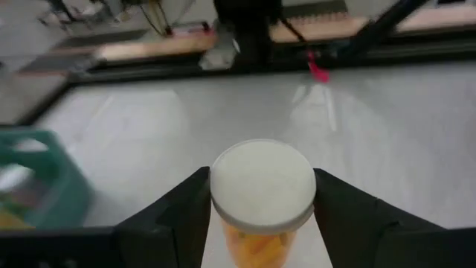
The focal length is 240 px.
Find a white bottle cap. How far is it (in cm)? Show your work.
Location: (262, 172)
Edges: (262, 139), (262, 234)
Size in the image = 234 - 139 = 95 px
Real size ≈ 4.1 cm
Distance from the camera = focal length × real size / size in the image = 240 × 4.1 / 95 = 10.4 cm
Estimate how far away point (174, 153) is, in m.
0.294
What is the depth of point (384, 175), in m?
0.224
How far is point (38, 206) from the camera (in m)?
0.239
